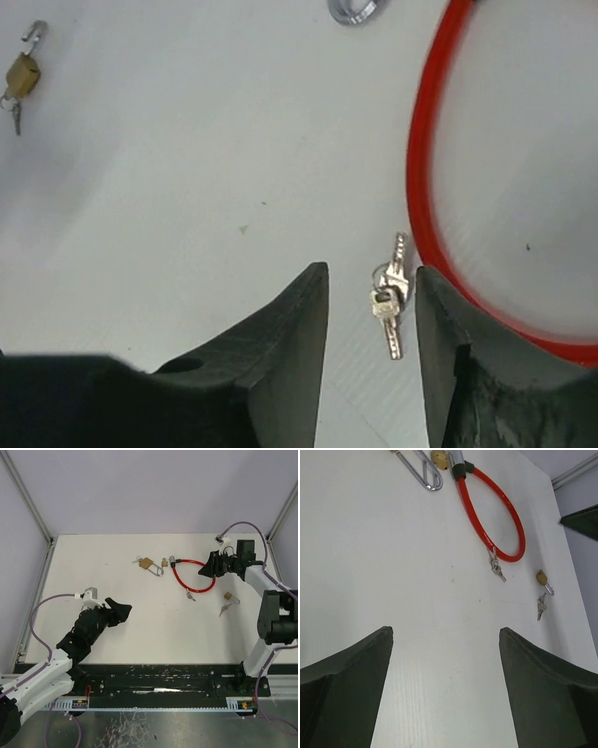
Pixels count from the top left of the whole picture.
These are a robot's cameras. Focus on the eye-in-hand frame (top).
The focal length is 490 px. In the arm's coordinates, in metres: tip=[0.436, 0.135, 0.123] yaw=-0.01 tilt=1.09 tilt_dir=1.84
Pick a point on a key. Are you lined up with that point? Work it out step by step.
Key: at (393, 307)
Spot straight below the gripper: (483, 281)
Offset right in the image ≈ -0.050 m
Offset up in the image ≈ -0.014 m
Image right, in the arm's axes = (cos(yaw), sin(yaw)) = (cos(-0.01), sin(-0.01)) = (1.000, -0.010)
Image up, in the arm's axes = (-sin(yaw), cos(yaw)) = (0.010, 1.000)
Move = offset right × image right + offset up × image up = -0.050 × (1.000, -0.010) + (-0.014) × (0.010, 1.000) = (-0.050, -0.013) m
Target = tip + move = (0.436, 0.135) + (-0.050, -0.013) = (0.386, 0.122) m
Length of the move = √((-0.050)² + (-0.013)²) = 0.052 m
Lined up (within 0.02 m)? 0.052 ≥ 0.02, so no
